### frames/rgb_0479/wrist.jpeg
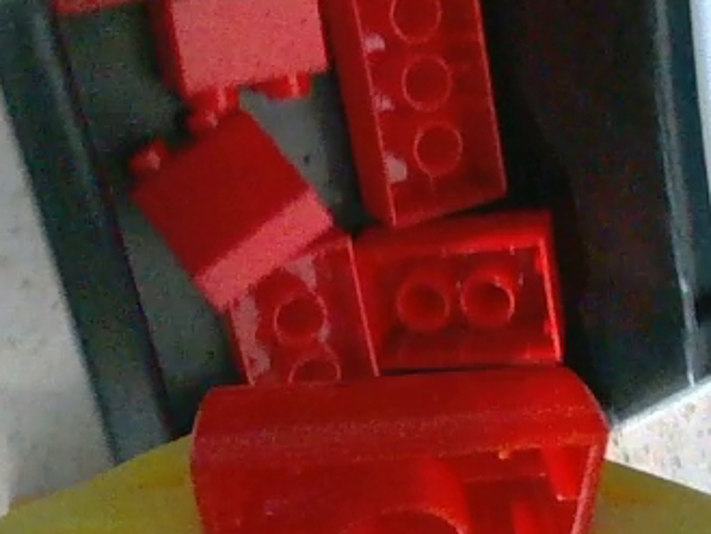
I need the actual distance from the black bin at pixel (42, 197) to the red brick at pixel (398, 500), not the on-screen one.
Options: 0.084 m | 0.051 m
0.084 m
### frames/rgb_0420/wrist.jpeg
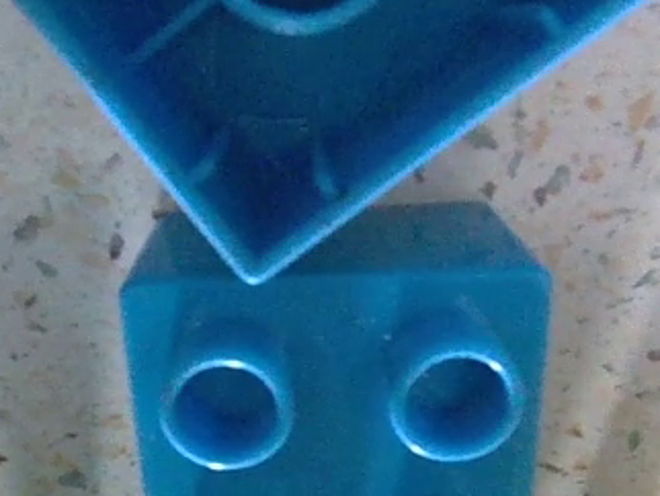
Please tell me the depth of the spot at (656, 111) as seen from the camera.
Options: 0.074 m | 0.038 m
0.074 m
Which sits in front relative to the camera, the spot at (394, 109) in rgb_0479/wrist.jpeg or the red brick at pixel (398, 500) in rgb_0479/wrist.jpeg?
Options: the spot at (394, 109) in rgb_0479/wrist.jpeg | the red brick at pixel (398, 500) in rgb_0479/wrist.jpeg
the red brick at pixel (398, 500) in rgb_0479/wrist.jpeg
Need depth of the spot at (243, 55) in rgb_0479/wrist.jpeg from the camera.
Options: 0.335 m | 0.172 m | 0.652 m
0.172 m
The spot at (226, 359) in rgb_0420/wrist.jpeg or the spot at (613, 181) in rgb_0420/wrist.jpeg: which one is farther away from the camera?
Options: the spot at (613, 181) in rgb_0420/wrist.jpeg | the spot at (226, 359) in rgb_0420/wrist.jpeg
the spot at (613, 181) in rgb_0420/wrist.jpeg
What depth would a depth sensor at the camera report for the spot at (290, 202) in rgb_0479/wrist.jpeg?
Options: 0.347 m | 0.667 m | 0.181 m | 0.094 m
0.181 m
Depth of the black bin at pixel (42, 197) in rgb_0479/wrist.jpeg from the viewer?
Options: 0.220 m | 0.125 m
0.125 m
